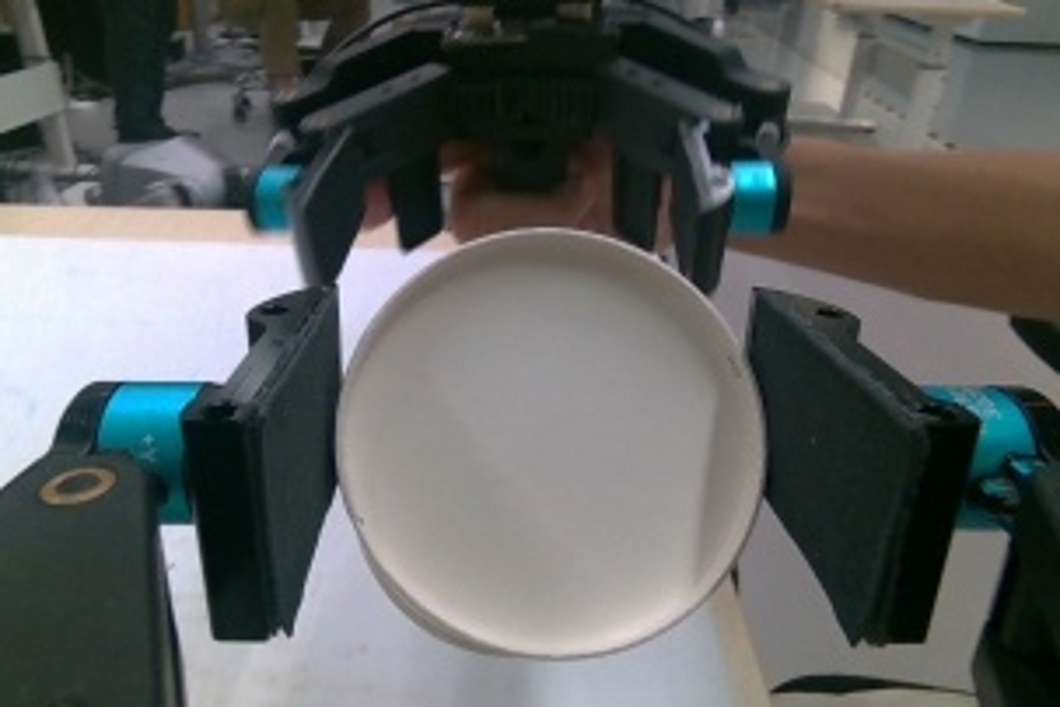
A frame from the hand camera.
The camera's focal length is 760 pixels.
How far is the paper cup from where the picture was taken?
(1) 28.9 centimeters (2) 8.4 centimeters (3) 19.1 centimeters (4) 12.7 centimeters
(2)

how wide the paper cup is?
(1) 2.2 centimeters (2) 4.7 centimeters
(2)

